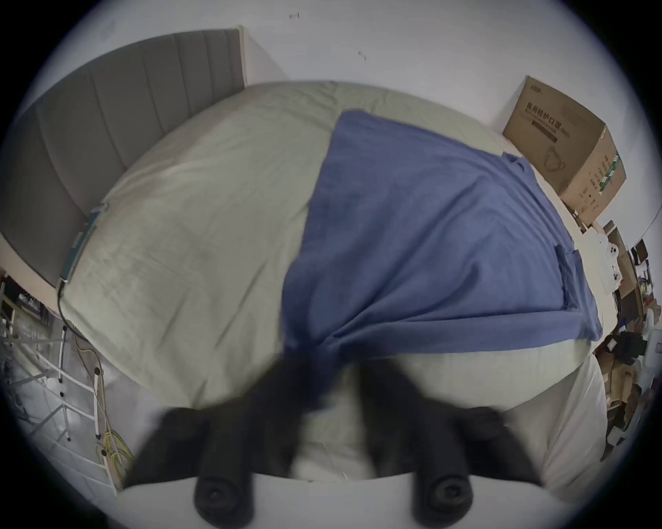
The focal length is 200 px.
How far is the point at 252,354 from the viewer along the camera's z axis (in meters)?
0.116

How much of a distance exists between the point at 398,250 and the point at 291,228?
99 mm

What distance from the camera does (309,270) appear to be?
150 mm

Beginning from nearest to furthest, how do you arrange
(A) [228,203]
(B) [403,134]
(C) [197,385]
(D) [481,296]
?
(C) [197,385] → (D) [481,296] → (A) [228,203] → (B) [403,134]

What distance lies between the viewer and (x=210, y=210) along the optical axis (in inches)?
7.22

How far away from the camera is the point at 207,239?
0.534ft

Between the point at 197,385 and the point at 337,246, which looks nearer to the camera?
the point at 197,385

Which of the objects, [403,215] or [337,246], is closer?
[337,246]

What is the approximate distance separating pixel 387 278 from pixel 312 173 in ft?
0.508

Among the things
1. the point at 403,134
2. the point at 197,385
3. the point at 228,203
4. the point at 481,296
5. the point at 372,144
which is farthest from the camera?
the point at 403,134

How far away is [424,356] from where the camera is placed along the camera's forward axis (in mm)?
136

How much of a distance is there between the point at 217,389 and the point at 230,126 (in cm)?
45.7

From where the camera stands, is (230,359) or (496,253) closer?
(230,359)

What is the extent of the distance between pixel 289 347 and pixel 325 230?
104 millimetres

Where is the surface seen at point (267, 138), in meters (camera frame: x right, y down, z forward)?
(-0.107, -0.213, 0.274)

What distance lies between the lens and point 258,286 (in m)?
0.143

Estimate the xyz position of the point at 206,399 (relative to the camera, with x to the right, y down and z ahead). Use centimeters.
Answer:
(-8.5, 9.1, 9.5)

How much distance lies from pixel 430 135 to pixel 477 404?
1.621 feet

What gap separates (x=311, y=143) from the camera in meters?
0.265

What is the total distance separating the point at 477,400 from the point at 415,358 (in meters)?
0.074

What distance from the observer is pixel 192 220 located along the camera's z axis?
17.5cm

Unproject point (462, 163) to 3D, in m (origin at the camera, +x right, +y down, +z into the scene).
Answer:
(0.245, -0.191, 0.282)

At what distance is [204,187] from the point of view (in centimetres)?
20.4
